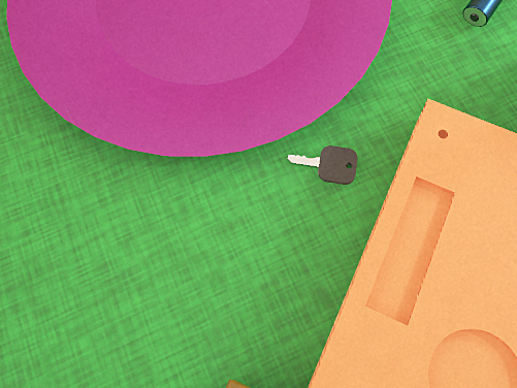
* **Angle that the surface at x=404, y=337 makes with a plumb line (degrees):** 90
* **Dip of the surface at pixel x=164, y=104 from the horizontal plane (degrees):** 13
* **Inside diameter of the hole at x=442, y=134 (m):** 0.006
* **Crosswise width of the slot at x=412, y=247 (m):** 0.023
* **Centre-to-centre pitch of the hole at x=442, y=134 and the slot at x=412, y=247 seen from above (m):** 0.070
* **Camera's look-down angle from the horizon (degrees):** 72
